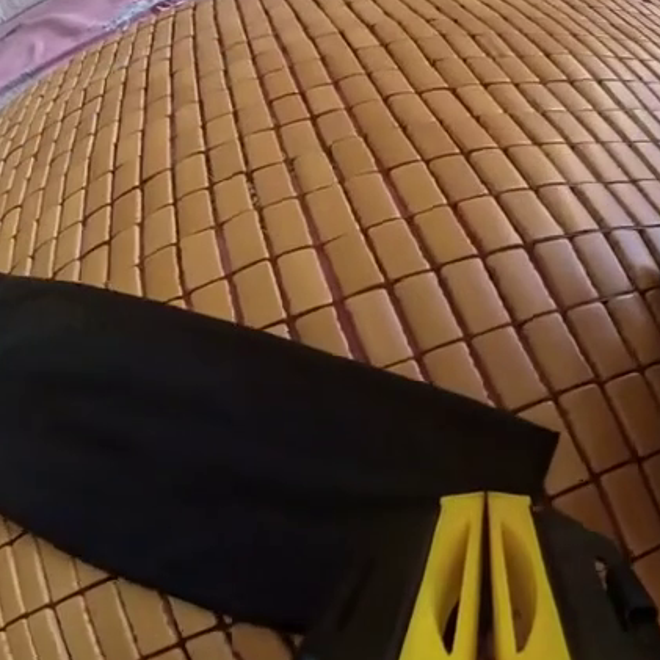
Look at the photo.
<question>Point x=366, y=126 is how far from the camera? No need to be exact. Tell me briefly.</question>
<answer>That's 0.31 metres.</answer>
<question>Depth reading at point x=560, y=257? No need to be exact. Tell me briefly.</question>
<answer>0.23 metres.</answer>
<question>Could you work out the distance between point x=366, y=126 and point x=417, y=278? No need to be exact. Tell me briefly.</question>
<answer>My estimate is 0.14 metres.</answer>
